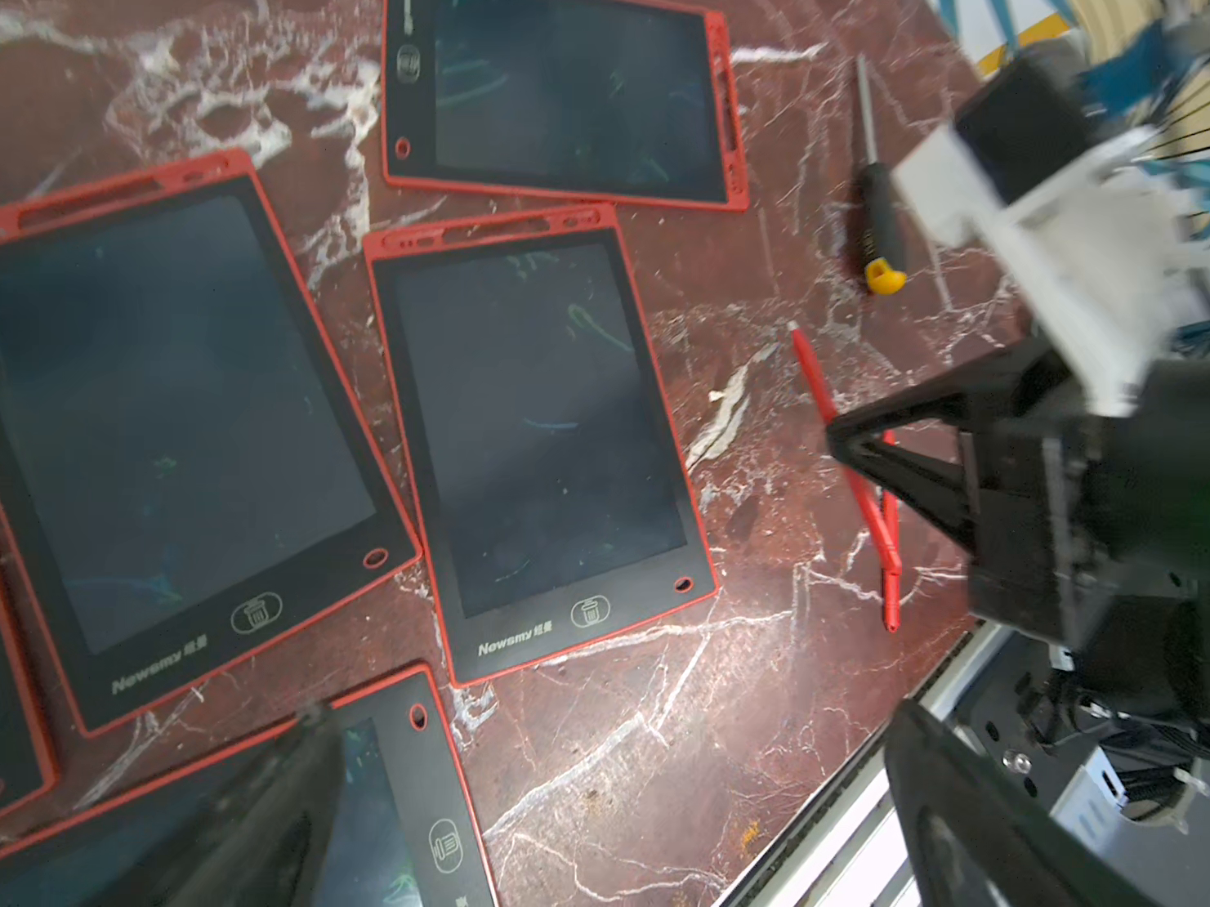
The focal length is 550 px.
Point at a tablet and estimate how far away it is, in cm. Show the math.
Pixel: (557, 503)
Edge pixels: (492, 216), (587, 642)
Apparent size = √((587 - 492)² + (642 - 216)²) = 436 px
Actual size ≈ 22.6 cm
Distance = focal length × actual size / apparent size = 550 × 22.6 / 436 = 28.5 cm
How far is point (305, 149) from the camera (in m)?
0.30
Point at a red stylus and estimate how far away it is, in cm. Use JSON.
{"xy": [878, 516], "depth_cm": 32.9}
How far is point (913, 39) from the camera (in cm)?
43.9
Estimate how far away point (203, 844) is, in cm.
6.6
